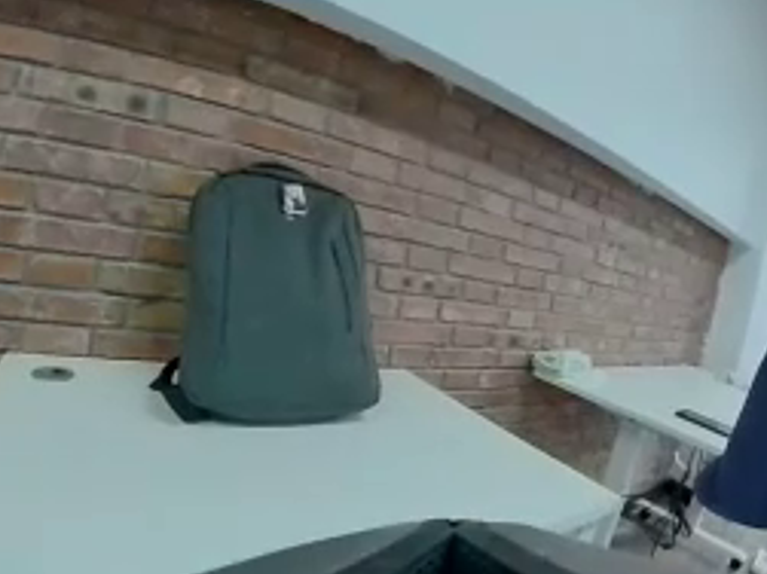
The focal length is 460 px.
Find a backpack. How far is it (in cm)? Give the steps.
Location: (276, 303)
Edges: (184, 294), (365, 294)
Apparent size = 365 − 184 = 181 px
True size ≈ 26.5 cm
Depth = focal length × true size ÷ apparent size = 460 × 26.5 ÷ 181 = 67.3 cm
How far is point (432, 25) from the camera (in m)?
0.787
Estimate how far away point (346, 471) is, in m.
0.548
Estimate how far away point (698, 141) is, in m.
1.474
